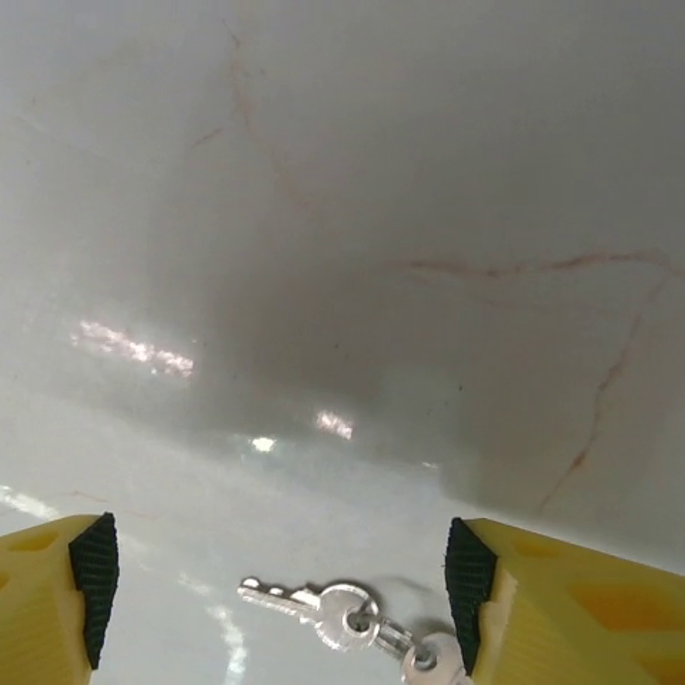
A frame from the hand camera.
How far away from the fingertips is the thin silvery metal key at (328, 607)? 37 millimetres
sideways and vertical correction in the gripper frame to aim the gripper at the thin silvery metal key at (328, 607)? 10 millimetres to the right and 33 millimetres down
